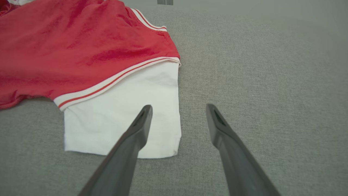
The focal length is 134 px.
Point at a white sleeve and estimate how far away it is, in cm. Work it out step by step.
Location: (122, 114)
Endpoints: (63, 112), (179, 109)
Size in the image = sqrt((179 - 63)**2 + (112 - 109)**2) = 116 px
True size ~ 13.5 cm
Distance = focal length * true size / size in the image = 134 * 13.5 / 116 = 15.6 cm
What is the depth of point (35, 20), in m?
0.214
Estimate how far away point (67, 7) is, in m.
0.219
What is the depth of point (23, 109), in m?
0.164
